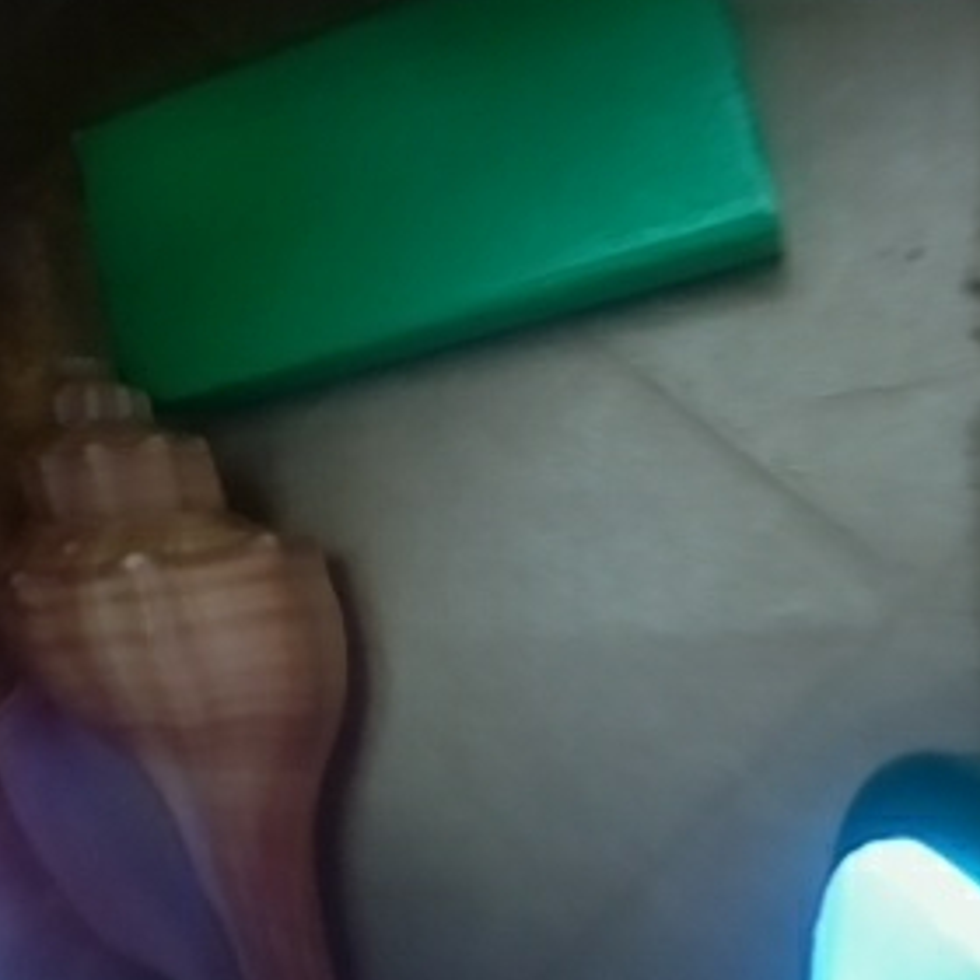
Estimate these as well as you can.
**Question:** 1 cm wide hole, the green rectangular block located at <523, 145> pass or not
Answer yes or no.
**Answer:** no

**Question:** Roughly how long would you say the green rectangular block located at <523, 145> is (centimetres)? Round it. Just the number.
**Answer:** 6

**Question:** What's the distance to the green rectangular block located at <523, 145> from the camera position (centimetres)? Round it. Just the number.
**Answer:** 10

